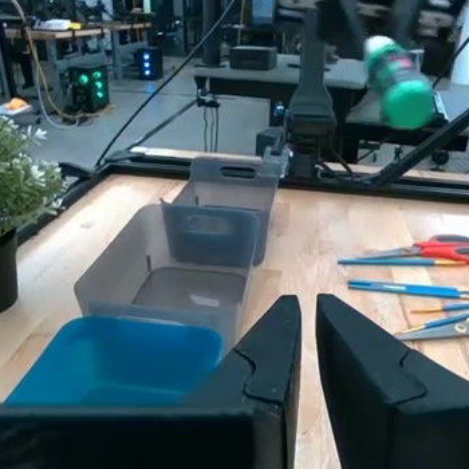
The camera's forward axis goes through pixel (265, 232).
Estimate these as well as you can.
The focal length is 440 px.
What translation vector, in cm, points from the camera to the green bottle? Axes: x right, y down, z forward. (9.4, -10.2, 30.0)
